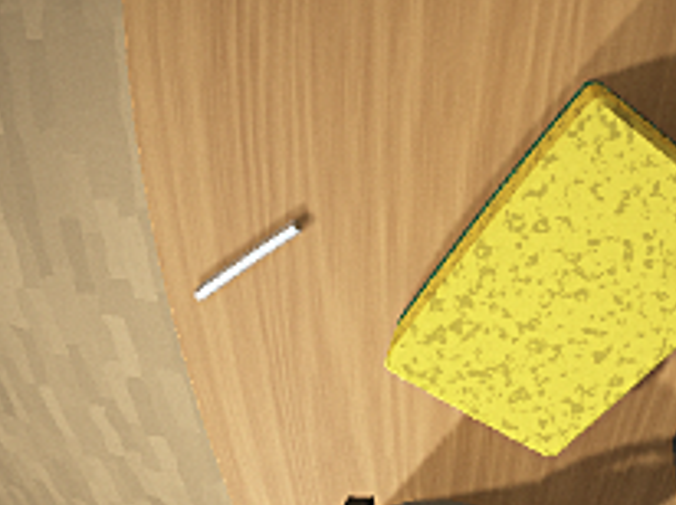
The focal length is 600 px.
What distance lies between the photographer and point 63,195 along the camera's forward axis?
1117 mm

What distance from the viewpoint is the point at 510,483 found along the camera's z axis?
250 millimetres

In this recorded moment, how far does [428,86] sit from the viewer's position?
18.2 centimetres

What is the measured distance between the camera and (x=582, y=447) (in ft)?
0.754

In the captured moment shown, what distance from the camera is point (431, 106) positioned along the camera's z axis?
0.184 meters

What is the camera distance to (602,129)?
0.474 ft

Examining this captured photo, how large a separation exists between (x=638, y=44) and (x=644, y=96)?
0.055 ft

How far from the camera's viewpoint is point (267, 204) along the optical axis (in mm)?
217

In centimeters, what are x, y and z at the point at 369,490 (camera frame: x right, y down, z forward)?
(1.2, 11.3, 27.6)

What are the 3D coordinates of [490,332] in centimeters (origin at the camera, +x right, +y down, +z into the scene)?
(4.7, 2.5, 18.2)

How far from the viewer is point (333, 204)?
21.0cm
